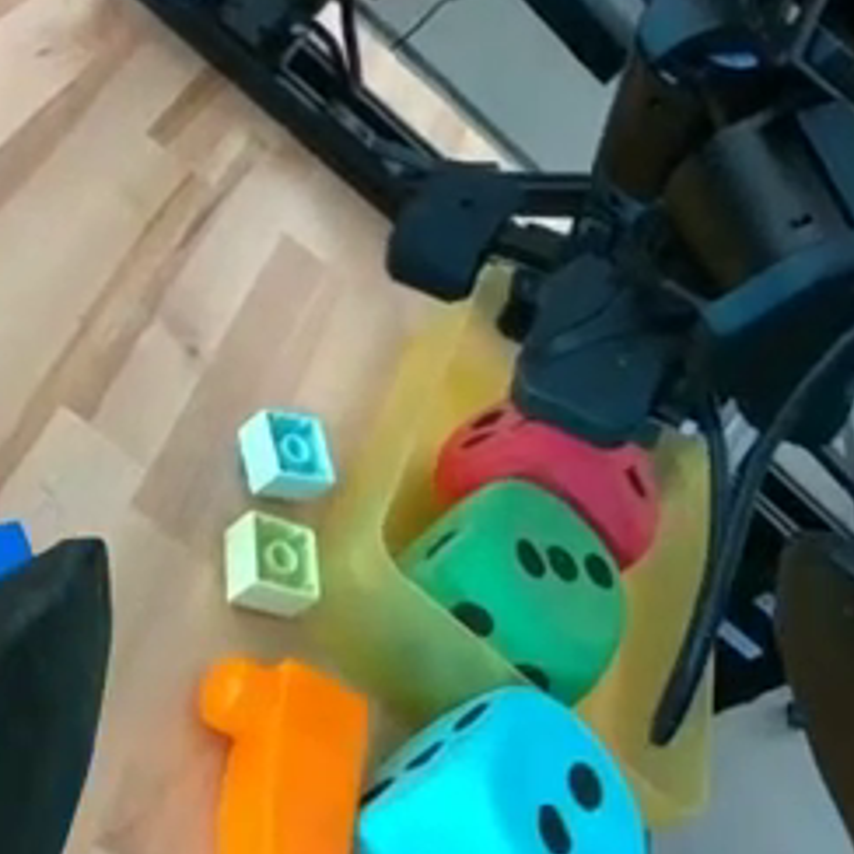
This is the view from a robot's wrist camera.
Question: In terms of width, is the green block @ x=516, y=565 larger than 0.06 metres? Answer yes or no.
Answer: Yes.

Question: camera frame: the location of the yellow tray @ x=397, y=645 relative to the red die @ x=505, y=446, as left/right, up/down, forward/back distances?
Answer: Left: 0.049 metres, down: 0.074 metres and back: 0.054 metres.

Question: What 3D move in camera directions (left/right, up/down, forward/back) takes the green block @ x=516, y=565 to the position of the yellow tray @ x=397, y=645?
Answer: Left: 0.047 metres, down: 0.030 metres and back: 0.005 metres.

